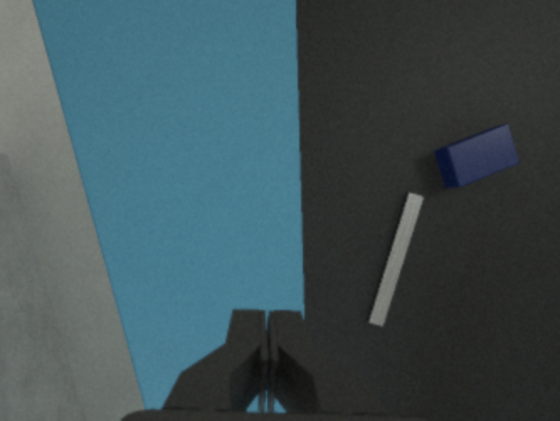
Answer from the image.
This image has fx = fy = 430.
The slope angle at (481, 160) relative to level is 0°.
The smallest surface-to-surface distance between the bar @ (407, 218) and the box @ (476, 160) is 22 mm.
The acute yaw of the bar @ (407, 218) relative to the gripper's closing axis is 76°.
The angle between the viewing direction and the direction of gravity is 10°.
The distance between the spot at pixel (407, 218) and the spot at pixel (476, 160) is 63 mm.
